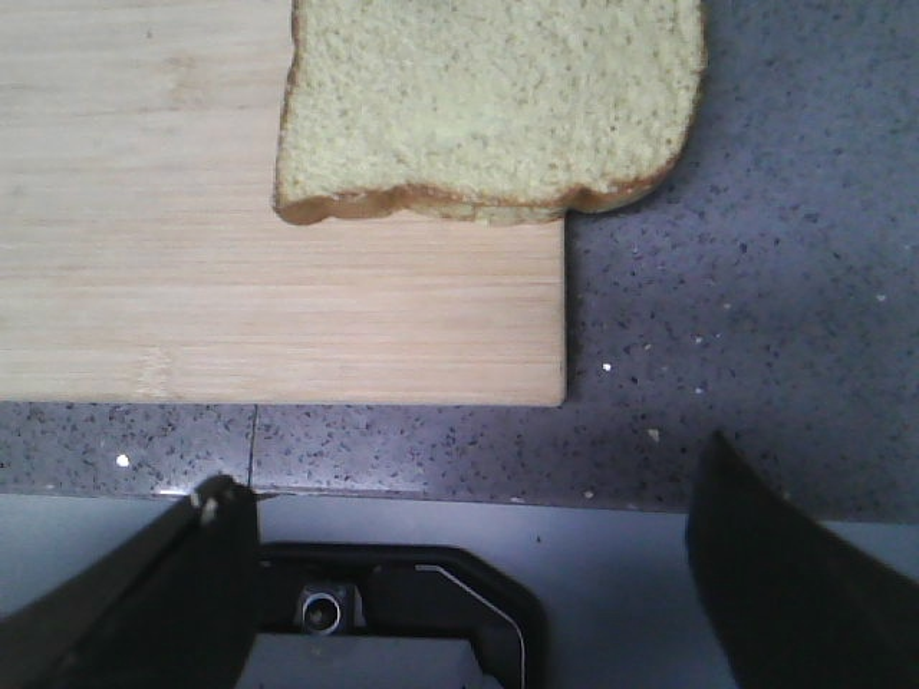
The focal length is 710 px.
**Question:** What two moves in the plane normal to the approach direction would put the TCP in line with the bread at <496, 111>? (Unit: cm) Digits only. Positive means right and down.
**Answer:** [+1, -6]

**Question:** Estimate depth: the cutting board at <158, 283>. (Unit: cm) Digits only.
**Answer:** 26

**Question:** How far away along the pointing direction is the bread at <496, 111> from the gripper fingertips? (Unit: cm) Digits only.
**Answer:** 15

